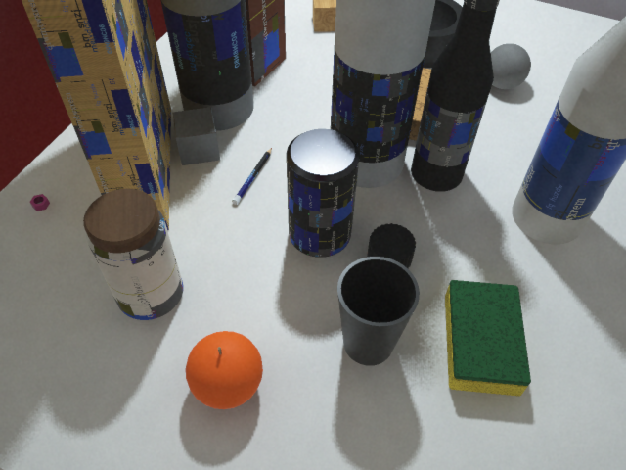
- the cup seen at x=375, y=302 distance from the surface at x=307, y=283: 3.2 inches
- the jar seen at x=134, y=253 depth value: 18.8 inches
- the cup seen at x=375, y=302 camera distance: 21.1 inches
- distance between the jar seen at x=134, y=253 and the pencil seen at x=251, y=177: 8.5 inches
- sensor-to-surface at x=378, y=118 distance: 23.1 inches
